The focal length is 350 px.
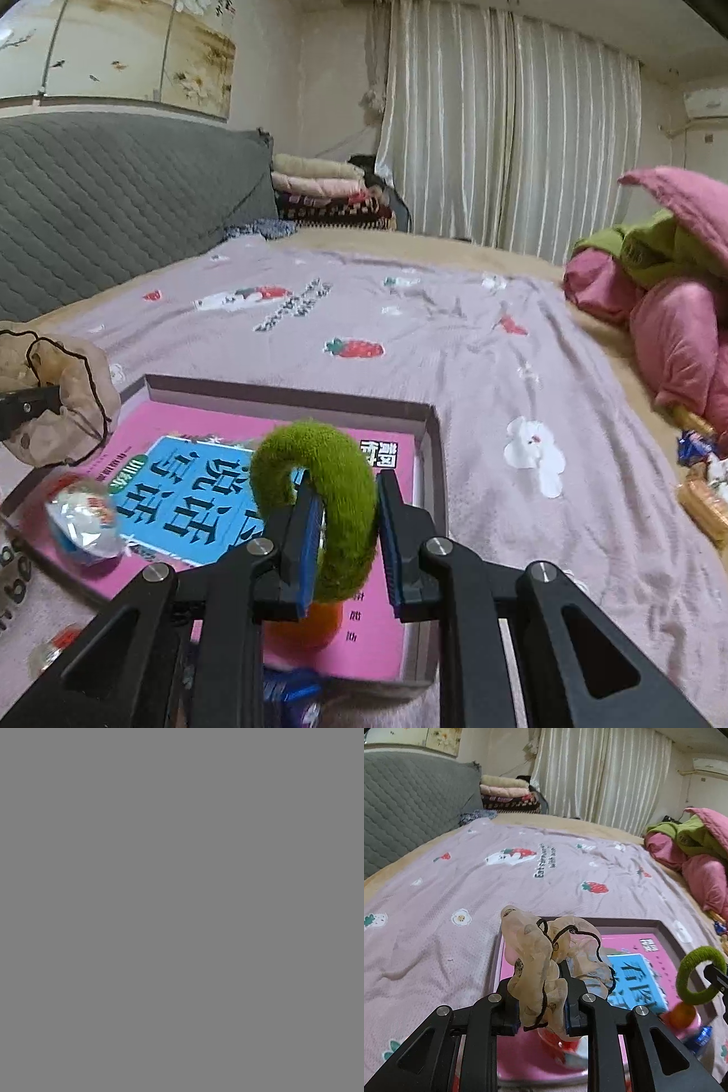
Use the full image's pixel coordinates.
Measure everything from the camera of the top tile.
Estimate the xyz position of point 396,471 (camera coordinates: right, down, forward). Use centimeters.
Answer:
(2.5, 8.2, 25.4)

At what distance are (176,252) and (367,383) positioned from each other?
1002mm

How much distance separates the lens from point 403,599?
2.31 inches

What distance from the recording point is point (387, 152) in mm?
2294

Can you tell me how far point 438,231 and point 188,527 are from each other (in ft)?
9.043

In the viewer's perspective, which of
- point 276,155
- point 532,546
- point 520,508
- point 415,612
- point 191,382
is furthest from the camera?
point 276,155

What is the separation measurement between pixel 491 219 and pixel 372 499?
9.088 feet

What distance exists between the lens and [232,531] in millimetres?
191

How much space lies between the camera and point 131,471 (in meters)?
0.228

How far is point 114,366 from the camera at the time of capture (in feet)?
1.167

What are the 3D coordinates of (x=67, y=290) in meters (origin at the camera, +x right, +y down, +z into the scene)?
(-0.736, -0.205, 0.609)

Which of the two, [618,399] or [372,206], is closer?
[618,399]

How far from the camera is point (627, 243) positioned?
609 mm

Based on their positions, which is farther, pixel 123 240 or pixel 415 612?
pixel 123 240

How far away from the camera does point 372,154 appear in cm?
236.6

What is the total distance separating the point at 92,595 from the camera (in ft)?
0.365

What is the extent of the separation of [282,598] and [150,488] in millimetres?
220
